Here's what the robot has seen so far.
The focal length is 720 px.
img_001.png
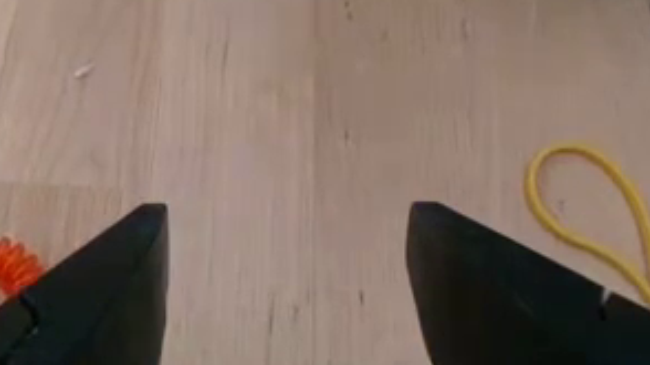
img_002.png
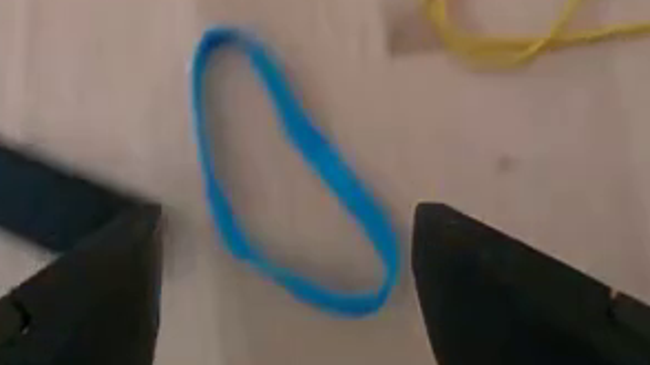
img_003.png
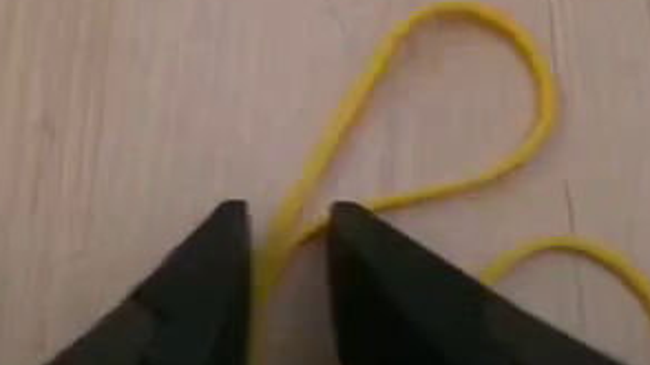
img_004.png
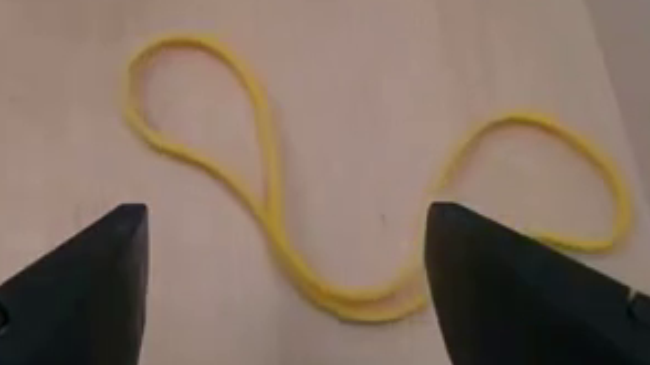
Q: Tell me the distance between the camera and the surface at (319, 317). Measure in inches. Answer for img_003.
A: 3.9 inches
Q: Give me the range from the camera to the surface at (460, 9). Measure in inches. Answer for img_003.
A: 4.4 inches
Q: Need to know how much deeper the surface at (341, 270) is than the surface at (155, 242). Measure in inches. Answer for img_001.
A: 4.2 inches
